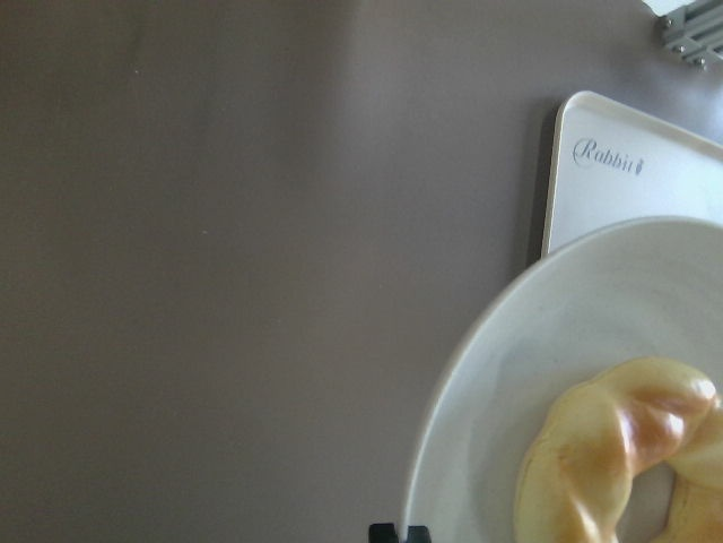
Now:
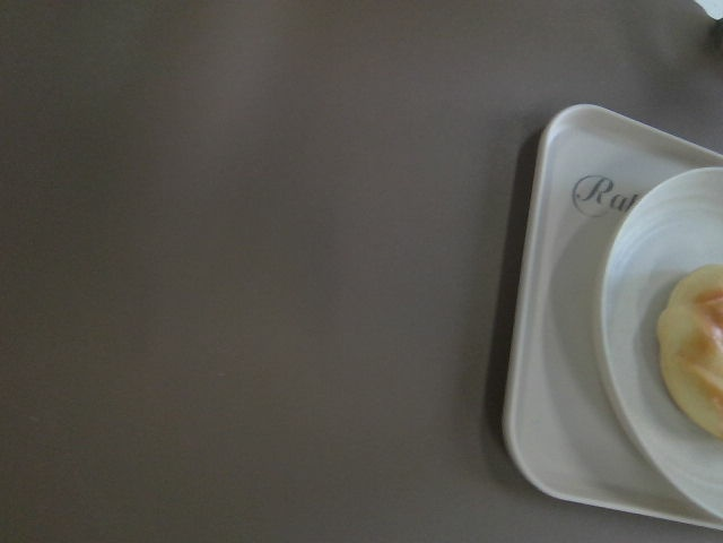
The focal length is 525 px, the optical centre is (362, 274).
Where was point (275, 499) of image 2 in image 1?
[377, 327]
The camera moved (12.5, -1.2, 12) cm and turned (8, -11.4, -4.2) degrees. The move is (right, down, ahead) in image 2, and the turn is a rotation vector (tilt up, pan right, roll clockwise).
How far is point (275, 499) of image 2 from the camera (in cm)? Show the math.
Same point in image 1: (377, 327)
Lens distortion: small
Without the rotation = (377, 327) rotated by (-8, 11.4, 4.2) degrees = (478, 410)
Parallax in x = 478 − 275 = 203 px
Pixels from centre = 478 − 362 = 116 px
Depth = (focal length × move right − pixels from centre × move ahead) ÷ parallax = (525 × 12.5 − 116 × 12) ÷ 203 = (6562.5 − 1392) ÷ 203 = 5170.5 ÷ 203 = 25.5 cm
